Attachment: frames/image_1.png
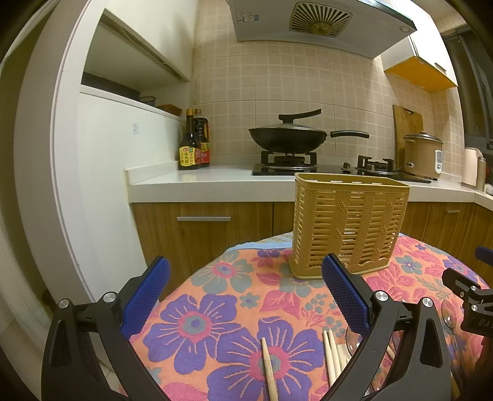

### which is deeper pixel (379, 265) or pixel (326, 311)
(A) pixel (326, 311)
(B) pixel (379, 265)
(B)

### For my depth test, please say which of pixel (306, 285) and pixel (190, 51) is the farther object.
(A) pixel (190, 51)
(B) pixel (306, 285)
(A)

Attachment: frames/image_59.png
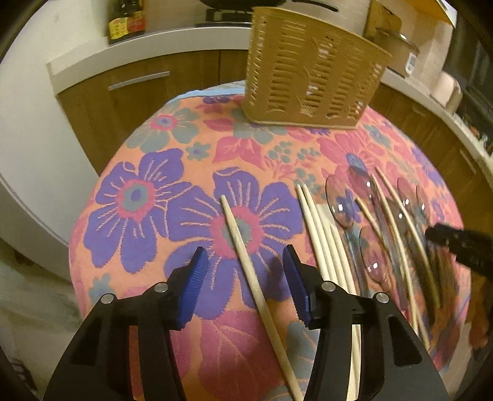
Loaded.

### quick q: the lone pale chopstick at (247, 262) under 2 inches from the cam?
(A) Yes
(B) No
(B)

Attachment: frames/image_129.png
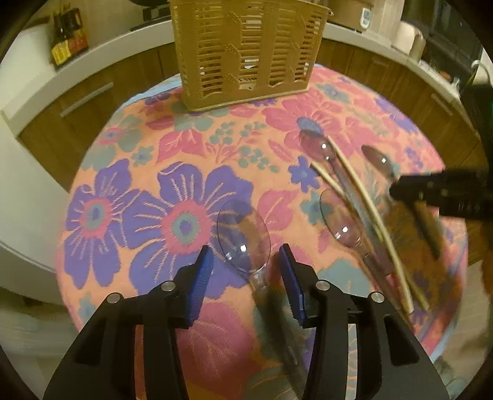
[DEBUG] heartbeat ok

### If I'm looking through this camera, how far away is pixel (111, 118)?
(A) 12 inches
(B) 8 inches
(B)

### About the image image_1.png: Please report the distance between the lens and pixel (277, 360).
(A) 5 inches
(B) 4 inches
(A)

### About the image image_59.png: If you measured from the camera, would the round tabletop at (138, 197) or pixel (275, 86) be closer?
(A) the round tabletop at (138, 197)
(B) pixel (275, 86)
(A)

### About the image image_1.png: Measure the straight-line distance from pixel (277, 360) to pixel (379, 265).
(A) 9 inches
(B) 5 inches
(A)

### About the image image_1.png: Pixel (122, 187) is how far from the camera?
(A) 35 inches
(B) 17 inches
(B)

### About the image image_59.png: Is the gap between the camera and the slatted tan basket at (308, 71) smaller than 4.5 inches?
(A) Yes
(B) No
(B)

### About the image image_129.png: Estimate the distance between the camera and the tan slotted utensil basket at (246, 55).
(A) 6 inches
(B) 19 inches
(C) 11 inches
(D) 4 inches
(A)

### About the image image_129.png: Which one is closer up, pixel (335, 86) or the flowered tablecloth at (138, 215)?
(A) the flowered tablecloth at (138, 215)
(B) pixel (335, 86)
(A)

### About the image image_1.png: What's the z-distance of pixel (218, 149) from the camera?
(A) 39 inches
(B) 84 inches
(A)

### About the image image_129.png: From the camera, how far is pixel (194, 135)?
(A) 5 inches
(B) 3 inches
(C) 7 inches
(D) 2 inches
(C)

